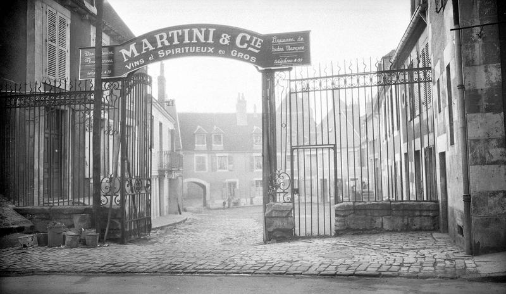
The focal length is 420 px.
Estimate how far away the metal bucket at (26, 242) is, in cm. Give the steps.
Opposite edges: (18, 241), (34, 241)
True span ≈ 35.1 cm
Span in the image = 34 - 18 = 16 px
Depth = focal length × true span / span in the image = 420 × 35.1 / 16 = 921.4 cm
